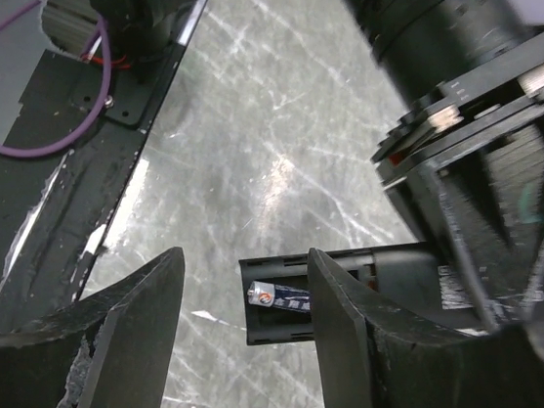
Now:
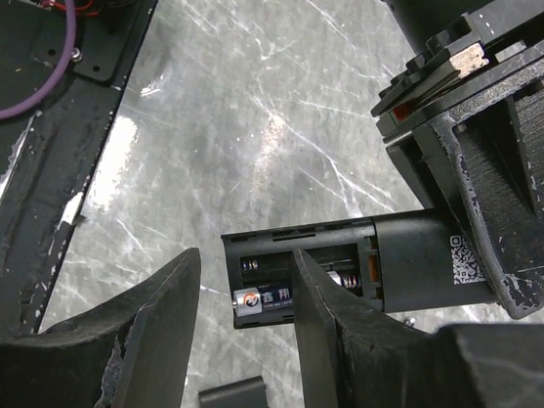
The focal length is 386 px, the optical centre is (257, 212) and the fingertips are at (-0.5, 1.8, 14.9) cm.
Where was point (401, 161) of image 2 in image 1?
[398, 202]
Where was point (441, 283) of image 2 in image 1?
[432, 307]
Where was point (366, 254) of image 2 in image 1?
[366, 280]
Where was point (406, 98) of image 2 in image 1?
[399, 147]
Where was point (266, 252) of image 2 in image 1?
[277, 276]
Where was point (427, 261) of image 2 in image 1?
[419, 288]
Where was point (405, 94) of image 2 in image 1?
[398, 144]
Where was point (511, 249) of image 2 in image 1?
[492, 278]
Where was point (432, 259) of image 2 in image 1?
[423, 286]
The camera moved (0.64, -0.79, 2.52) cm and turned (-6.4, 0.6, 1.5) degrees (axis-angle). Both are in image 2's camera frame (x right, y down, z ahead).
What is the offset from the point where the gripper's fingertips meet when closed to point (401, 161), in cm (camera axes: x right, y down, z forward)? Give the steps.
Same point in image 1: (398, 202)
Lens distortion: small
Without the rotation = (398, 202) rotated by (6.4, -0.6, -1.5) degrees = (394, 155)
Disparity in x = 394 - 401 = -7 px, too small to triangulate
Estimated depth: about 16.8 cm
Right of the camera = (x - centre x) * depth / focal length = (401 - 257) * 16.8 / 386 = 6.3 cm
Down from the camera = (y - centre y) * depth / focal length = (161 - 212) * 16.8 / 386 = -2.2 cm
Offset = (right, down, depth) - fingertips = (6.3, -2.2, 16.8) - (-0.5, 1.8, 14.9) = (6.8, -4.0, 1.9) cm
Would the fingertips close on that exact spot? no
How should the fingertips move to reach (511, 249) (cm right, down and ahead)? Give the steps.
Same point in image 1: (492, 278)
Lens distortion: small
Without the rotation = (492, 278) rotated by (6.4, -0.6, -1.5) degrees = (485, 228)
Disparity in x = 485 - 511 = -26 px
Pixels from centre = 485 - 257 = 228 px
Depth = (focal length * move right - pixels from centre * move ahead) / disparity = (386 * 0.64 - 228 * 2.52) / (-26) = (247.04 - 574.56) / (-26) = -327.52 / (-26) = 12.6 cm
Right of the camera = (x - centre x) * depth / focal length = (511 - 257) * 12.6 / 386 = 8.3 cm
Down from the camera = (y - centre y) * depth / focal length = (249 - 212) * 12.6 / 386 = 1.2 cm
Offset = (right, down, depth) - fingertips = (8.3, 1.2, 12.6) - (-0.5, 1.8, 14.9) = (8.8, -0.6, -2.3) cm
Would the fingertips close on that exact spot? no
